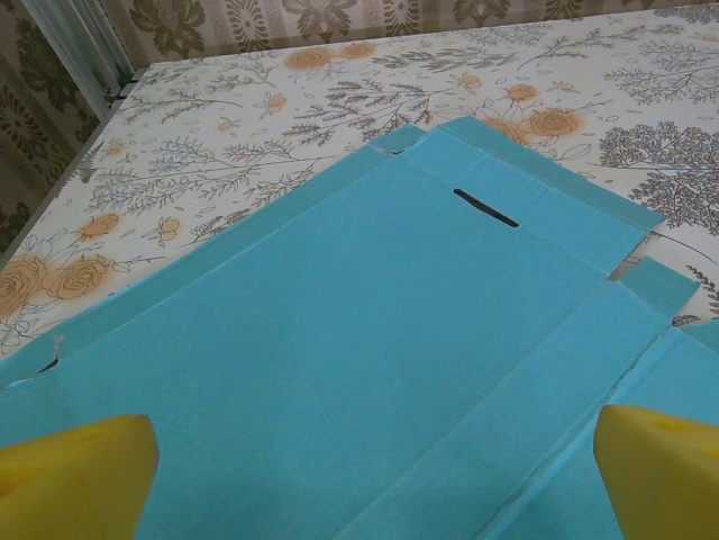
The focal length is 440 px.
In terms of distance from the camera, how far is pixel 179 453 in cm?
16.3

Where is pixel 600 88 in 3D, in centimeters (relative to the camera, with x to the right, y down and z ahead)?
(15.5, -11.9, 28.3)

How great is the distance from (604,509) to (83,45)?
499 mm

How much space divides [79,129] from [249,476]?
1.281ft

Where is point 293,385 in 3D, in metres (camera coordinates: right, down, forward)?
(-0.028, 0.046, 0.175)

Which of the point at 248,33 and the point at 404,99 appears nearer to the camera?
the point at 404,99

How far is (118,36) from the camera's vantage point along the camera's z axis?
40.7cm

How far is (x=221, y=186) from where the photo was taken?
0.264 metres

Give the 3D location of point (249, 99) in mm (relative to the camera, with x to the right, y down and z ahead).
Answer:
(-85, -129, 328)

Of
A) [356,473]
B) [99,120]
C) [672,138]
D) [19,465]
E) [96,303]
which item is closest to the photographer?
[19,465]

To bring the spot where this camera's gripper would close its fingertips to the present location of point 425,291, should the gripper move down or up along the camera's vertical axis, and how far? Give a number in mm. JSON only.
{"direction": "up", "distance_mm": 25}

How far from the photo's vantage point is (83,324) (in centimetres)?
20.8

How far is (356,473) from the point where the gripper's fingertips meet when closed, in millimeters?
68

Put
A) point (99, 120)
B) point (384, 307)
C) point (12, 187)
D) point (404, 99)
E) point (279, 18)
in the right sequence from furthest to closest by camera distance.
point (99, 120) > point (279, 18) > point (12, 187) > point (404, 99) > point (384, 307)

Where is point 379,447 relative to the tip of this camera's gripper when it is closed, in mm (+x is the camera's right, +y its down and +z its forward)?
(4, 29, 62)

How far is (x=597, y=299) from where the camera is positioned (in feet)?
0.600

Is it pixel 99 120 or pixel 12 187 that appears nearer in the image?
pixel 12 187

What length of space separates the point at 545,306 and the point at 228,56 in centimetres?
34.3

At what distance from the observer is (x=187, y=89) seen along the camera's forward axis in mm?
352

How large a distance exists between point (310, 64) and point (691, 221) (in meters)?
0.285

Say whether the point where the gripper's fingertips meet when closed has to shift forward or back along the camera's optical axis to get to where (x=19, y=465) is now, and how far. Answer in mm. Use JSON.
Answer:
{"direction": "back", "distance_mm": 21}

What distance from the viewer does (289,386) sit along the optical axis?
175 millimetres

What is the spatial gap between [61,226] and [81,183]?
4.1 cm

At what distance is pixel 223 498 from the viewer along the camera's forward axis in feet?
0.495

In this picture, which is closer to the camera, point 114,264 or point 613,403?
point 613,403

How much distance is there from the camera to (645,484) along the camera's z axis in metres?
0.078

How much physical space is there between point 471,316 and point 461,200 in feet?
0.237
